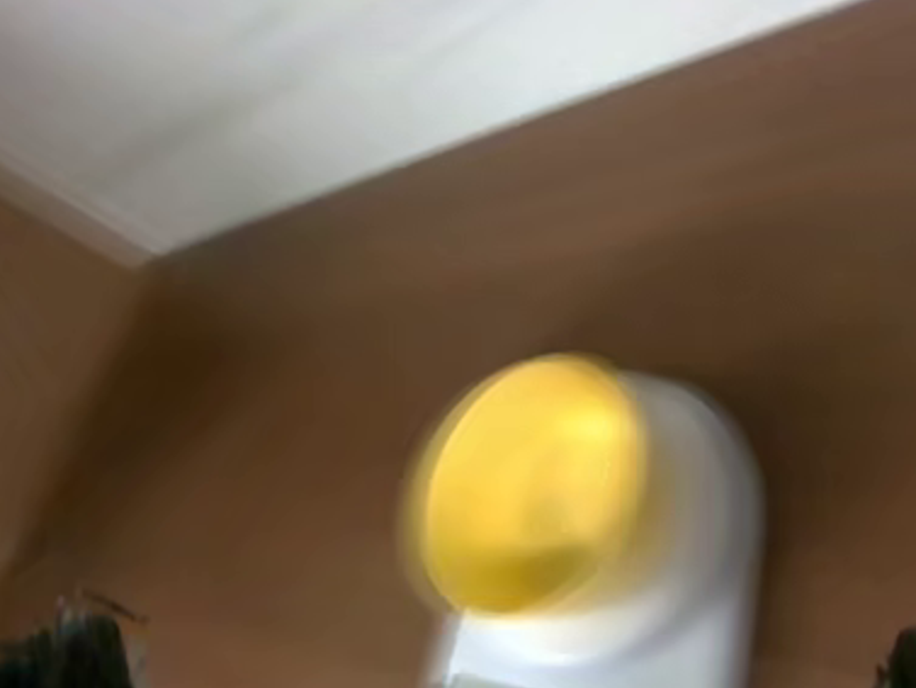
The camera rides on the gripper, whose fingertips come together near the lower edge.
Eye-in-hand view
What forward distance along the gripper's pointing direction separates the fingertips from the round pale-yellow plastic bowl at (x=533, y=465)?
The approach depth from the fingertips to the round pale-yellow plastic bowl is about 26.9 cm.
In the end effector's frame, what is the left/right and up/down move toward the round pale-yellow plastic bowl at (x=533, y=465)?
Aligning the claw with the round pale-yellow plastic bowl at (x=533, y=465) in the tool frame takes 0.8 cm to the right and 13.6 cm down.
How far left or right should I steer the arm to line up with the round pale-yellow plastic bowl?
For the fingers to line up with the round pale-yellow plastic bowl, the hand should shift 0.8 cm to the right.
